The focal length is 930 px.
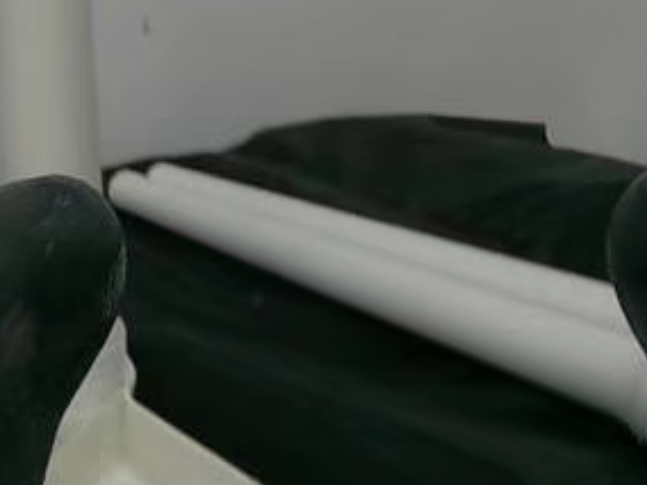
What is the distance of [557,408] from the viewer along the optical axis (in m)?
0.431

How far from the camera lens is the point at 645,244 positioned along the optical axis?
9.3 centimetres

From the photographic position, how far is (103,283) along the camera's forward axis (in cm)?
9.2

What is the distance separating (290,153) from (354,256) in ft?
0.835

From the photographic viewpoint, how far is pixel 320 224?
511 mm

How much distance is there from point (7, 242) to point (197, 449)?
0.270m

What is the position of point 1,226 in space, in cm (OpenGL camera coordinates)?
(-2.8, 0.1, -8.0)

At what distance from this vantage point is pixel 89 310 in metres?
0.088

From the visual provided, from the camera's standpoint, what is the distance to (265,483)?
39.3cm

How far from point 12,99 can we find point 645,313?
0.261 meters

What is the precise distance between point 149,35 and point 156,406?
11.44 inches

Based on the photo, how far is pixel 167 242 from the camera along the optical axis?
0.572 m

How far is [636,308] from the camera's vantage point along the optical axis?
9.6 centimetres

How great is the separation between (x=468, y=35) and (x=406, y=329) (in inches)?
17.63

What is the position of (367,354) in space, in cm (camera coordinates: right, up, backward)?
(2.2, -5.5, -47.8)

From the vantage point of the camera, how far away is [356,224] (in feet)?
1.661

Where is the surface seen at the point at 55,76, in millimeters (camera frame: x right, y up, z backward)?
(-90, 56, -304)
